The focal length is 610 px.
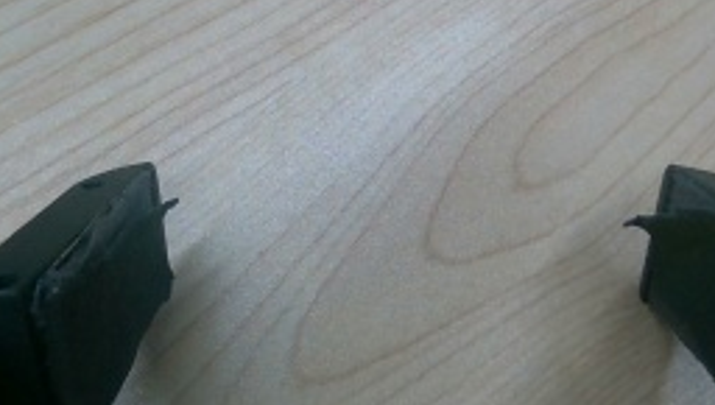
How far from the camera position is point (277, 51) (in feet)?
0.422

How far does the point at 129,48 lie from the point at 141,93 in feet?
0.037

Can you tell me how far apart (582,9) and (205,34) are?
0.083 meters

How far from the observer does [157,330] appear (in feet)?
0.361

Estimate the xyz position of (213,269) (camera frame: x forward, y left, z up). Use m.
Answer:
(0.114, 0.027, -0.013)

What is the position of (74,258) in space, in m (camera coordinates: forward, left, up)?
(0.071, 0.033, -0.007)

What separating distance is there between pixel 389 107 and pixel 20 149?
75 mm

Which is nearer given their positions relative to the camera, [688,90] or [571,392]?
[571,392]

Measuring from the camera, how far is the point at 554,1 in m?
0.134

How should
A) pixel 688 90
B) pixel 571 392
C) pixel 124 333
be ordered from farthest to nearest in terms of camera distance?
pixel 688 90 > pixel 571 392 > pixel 124 333

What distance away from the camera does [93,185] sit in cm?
8.8

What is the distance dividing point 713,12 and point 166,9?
12.1 centimetres

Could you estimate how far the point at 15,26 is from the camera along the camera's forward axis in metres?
0.132

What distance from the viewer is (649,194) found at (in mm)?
120

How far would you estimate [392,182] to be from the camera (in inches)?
4.71

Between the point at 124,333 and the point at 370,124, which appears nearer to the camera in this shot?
the point at 124,333

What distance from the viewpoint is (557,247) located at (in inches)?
4.54

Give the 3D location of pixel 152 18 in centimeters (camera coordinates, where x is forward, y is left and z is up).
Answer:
(13.3, 4.5, 4.0)

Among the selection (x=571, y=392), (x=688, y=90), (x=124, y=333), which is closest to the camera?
(x=124, y=333)

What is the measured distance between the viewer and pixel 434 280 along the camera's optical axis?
0.113 meters

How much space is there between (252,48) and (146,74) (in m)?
0.023

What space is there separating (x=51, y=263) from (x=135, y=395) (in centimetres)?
4.7
